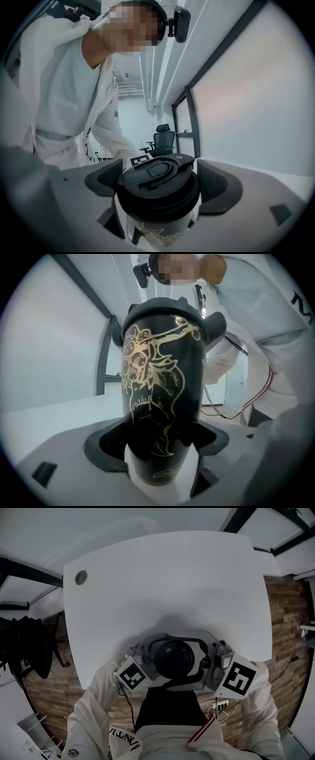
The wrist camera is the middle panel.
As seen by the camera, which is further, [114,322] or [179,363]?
[114,322]

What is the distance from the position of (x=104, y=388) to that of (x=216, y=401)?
13.260ft

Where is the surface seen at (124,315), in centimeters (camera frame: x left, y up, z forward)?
(49.8, 95.9, 83.2)

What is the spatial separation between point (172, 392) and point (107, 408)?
4.212ft

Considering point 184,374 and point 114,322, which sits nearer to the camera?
point 184,374

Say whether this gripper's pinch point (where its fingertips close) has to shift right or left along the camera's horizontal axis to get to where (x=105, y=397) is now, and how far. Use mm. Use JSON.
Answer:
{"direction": "left", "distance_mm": 786}

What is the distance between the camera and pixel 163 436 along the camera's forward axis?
7.3 centimetres

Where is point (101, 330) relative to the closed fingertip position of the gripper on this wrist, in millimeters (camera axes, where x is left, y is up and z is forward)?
(756, 720, 611)

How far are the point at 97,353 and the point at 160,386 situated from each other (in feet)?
3.54

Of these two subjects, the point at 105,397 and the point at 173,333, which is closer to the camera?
the point at 173,333

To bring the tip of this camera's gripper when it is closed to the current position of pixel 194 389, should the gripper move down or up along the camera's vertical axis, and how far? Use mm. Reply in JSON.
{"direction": "up", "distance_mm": 44}

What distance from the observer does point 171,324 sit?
0.07 m

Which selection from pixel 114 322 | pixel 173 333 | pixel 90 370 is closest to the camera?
pixel 173 333

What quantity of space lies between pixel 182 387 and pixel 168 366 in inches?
1.00

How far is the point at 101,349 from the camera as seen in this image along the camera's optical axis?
0.77 m

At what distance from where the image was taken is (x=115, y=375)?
119.6cm

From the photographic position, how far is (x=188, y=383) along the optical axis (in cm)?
7.3

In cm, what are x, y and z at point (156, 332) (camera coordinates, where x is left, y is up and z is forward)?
(0.2, 5.0, 6.9)

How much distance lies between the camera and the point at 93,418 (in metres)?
0.69

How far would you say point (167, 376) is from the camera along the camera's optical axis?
0.07 meters

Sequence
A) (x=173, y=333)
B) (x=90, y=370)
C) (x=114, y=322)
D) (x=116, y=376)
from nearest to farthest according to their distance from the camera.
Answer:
(x=173, y=333), (x=90, y=370), (x=114, y=322), (x=116, y=376)

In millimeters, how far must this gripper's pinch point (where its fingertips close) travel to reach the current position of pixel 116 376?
1313

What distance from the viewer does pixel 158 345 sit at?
0.07 meters

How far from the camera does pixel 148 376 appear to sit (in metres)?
0.07

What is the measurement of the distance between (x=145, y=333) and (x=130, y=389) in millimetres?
64

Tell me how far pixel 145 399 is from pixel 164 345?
0.06m

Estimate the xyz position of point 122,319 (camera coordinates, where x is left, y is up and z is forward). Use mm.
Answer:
(562, 959, 907)
